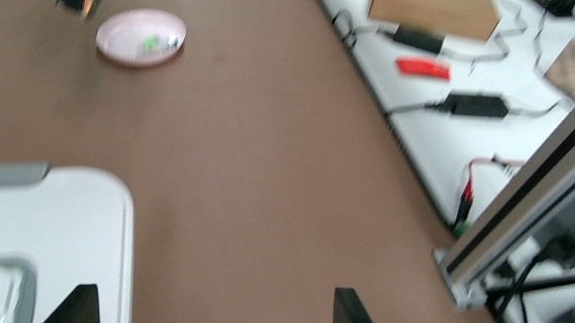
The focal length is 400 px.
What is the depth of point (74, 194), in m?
0.40
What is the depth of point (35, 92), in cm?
72.5
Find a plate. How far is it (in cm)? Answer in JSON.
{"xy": [137, 37], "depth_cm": 85.3}
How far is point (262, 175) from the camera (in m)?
0.64
